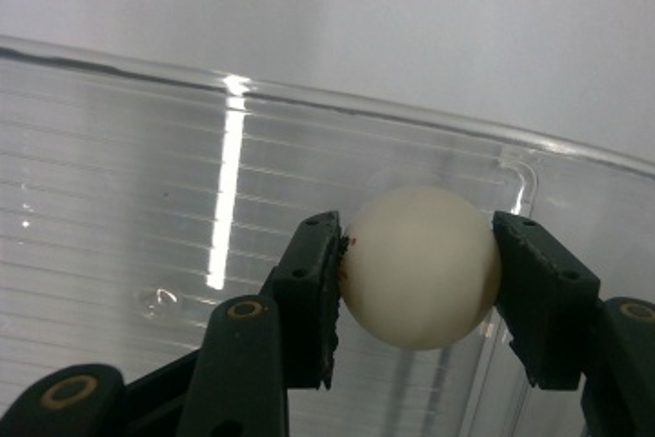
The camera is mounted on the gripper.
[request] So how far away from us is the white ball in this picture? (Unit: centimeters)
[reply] About 7.5 centimetres
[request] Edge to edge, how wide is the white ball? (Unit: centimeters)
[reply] About 3.4 centimetres
